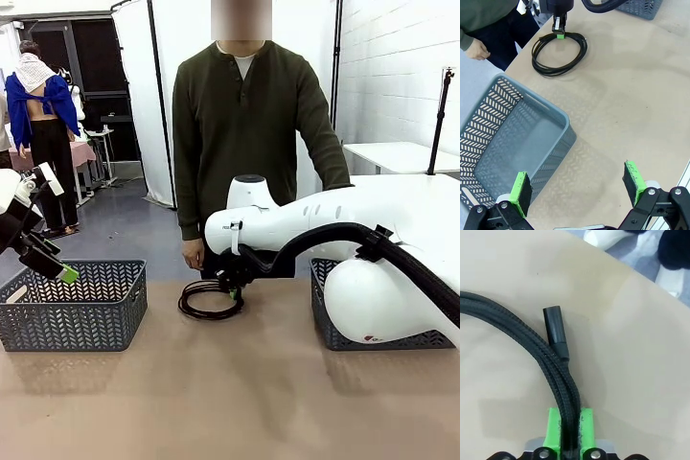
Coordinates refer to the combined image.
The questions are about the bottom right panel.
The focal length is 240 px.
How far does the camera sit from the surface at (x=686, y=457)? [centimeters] about 15.6 centimeters
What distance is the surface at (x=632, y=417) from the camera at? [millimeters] about 153 millimeters
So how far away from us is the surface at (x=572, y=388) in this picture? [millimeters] about 139 millimeters
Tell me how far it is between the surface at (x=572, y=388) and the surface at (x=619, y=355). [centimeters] about 3.6 centimeters
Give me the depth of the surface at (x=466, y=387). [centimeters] about 15.3 centimeters
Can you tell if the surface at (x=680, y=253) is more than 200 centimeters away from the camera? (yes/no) no
